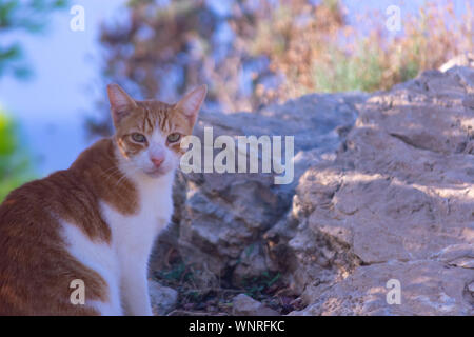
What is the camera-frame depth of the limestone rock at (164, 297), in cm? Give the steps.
Opposite edges: (156, 281), (156, 315)
True size across the line of sight ≈ 22.7 cm
Size in the image = 315 - 281 = 34 px
Focal length ≈ 500 px
Depth = focal length · true size / size in the image = 500 · 22.7 / 34 = 333.8 cm
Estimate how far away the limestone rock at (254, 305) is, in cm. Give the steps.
Opposite edges: (231, 311), (279, 313)
True size across the line of sight ≈ 28.4 cm
Size in the image = √((279 - 231)² + (313 - 311)²) = 48 px
Depth = focal length · true size / size in the image = 500 · 28.4 / 48 = 295.8 cm
